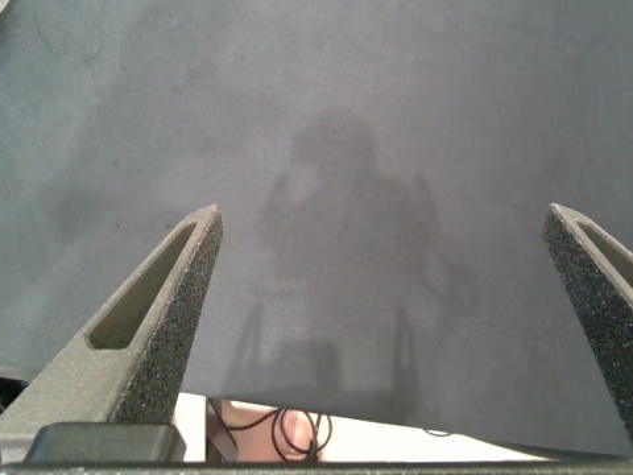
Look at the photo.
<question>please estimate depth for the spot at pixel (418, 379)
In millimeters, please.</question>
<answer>295 mm</answer>
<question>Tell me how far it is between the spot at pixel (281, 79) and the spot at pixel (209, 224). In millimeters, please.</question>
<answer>243 mm</answer>
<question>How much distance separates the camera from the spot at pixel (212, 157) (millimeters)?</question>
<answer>315 mm</answer>
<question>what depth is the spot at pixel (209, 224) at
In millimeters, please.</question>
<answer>116 mm</answer>
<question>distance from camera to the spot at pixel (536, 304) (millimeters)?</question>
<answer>310 mm</answer>
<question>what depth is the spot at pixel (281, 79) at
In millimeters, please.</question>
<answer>329 mm</answer>
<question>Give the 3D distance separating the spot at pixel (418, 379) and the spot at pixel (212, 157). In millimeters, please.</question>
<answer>215 mm</answer>
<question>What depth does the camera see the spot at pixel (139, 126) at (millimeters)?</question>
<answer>316 mm</answer>
